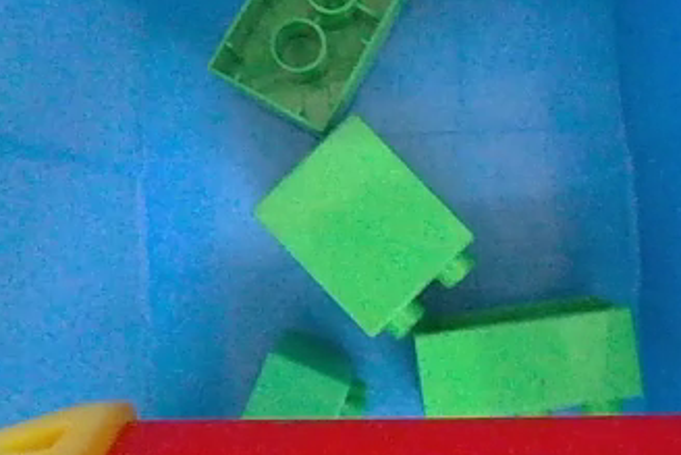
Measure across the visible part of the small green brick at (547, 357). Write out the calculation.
True size ≈ 4.7 cm
Edges: (418, 362), (636, 354)
Size in the image = √((636 - 418)² + (362 - 354)²) = 218 px
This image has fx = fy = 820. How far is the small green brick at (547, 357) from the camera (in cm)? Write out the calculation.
Depth = focal length × true size / size in the image = 820 × 4.7 / 218 = 17.7 cm
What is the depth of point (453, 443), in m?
0.08
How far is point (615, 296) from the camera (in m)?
0.21
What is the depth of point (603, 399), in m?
0.18
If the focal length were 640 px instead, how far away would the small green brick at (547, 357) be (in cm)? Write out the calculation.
Depth = focal length × true size / size in the image = 640 × 4.7 / 218 = 13.8 cm
